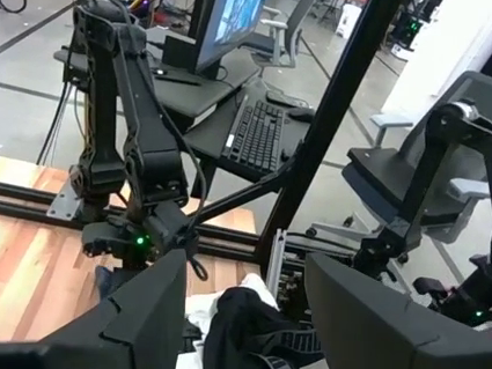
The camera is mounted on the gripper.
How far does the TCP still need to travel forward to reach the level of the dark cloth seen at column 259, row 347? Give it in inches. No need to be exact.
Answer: 11
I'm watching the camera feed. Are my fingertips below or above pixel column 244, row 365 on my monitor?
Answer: above
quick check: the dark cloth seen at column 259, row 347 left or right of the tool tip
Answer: right
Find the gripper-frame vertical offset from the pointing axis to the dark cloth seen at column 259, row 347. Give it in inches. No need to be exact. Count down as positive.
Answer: 11
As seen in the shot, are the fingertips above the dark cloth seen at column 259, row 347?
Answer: yes
